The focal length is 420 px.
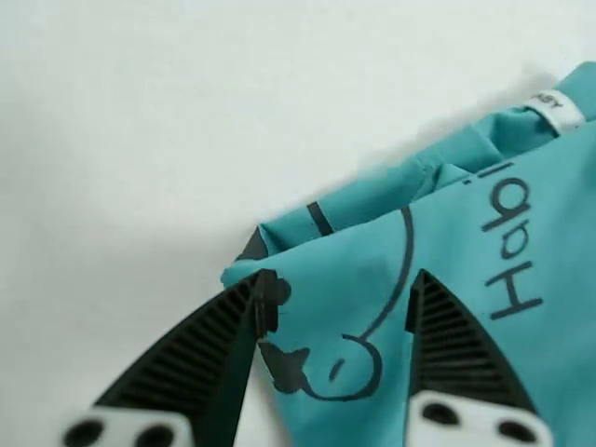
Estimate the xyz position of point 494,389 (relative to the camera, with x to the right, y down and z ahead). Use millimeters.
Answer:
(38, 32, 81)

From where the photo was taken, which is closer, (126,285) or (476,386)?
(476,386)

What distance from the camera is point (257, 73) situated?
0.176m

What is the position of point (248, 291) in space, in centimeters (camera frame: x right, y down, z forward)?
(-1.4, 2.0, 11.9)

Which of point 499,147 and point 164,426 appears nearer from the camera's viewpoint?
point 164,426

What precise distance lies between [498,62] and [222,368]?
15.6cm

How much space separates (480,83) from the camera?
17.0 cm

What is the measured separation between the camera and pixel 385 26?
6.76 inches

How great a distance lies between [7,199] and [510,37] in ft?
0.734

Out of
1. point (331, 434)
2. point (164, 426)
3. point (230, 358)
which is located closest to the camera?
point (164, 426)

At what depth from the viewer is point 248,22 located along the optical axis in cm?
17.5

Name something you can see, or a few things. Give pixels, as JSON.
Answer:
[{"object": "teal shirt", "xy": [458, 251]}]

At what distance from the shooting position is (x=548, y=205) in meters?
0.154

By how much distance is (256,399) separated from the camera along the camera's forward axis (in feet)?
0.608

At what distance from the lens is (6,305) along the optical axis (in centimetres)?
19.0

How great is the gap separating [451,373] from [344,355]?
69 millimetres

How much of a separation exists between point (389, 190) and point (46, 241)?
151mm

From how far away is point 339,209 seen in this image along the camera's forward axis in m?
0.173
